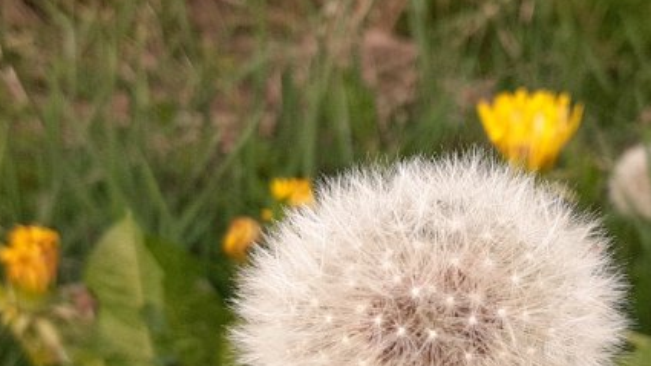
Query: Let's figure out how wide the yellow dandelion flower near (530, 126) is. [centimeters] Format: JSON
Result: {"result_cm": 3.1}
